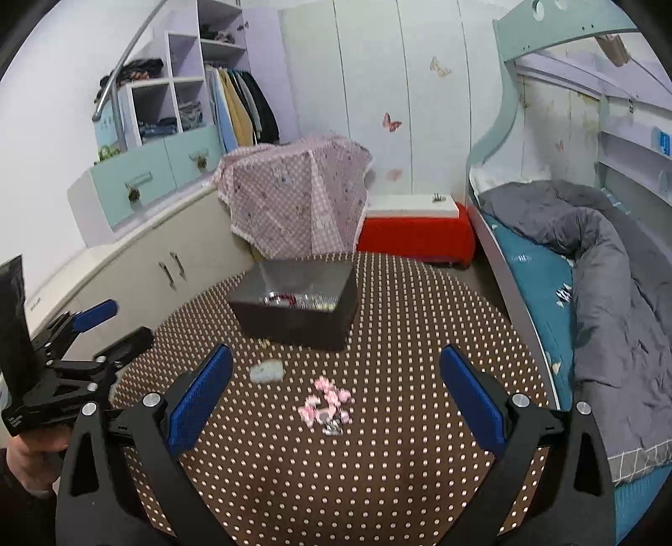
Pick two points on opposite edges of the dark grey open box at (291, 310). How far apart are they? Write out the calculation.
Real span ~ 11.5 cm
Edges: (291, 344), (293, 258)
Span in pixels = sqrt((293 - 291)**2 + (344 - 258)**2) = 86 px
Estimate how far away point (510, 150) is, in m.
1.256
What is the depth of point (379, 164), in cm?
158.7
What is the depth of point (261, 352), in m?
0.310
